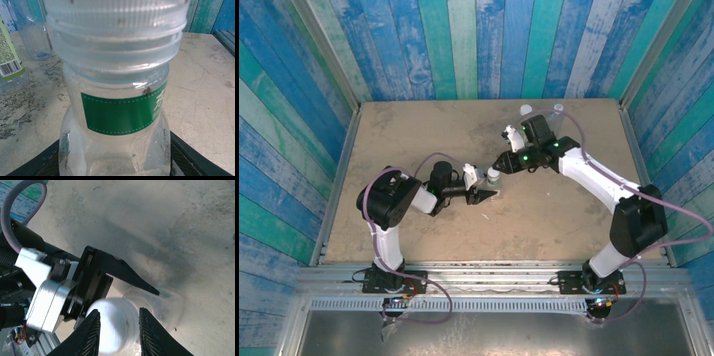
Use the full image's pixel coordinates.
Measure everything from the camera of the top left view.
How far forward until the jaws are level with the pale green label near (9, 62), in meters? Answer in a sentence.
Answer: Only counting the approach direction, the pale green label near (9, 62) is forward of the fingertip plane by 0.142 m.
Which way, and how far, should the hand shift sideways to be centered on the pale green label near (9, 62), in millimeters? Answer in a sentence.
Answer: Taken left-right from the claw, the pale green label near (9, 62) is located 169 mm to the left.
